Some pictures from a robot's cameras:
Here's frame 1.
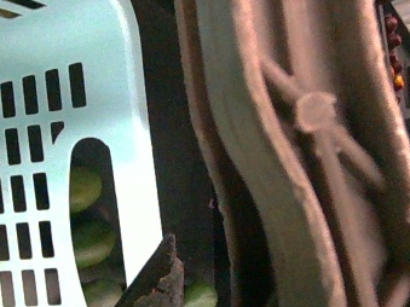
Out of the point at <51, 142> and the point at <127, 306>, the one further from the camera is the point at <51, 142>.
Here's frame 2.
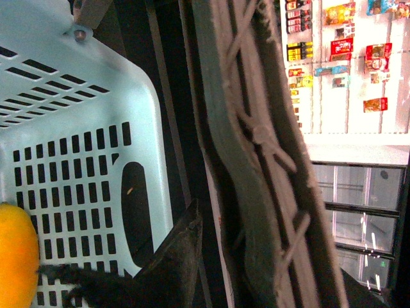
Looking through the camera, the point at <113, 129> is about 25.1 cm away.
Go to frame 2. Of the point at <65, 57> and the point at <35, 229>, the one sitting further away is the point at <35, 229>.
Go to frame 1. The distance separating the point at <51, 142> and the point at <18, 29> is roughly 5.9 cm.
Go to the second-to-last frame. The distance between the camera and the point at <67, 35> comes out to 23.5 cm.
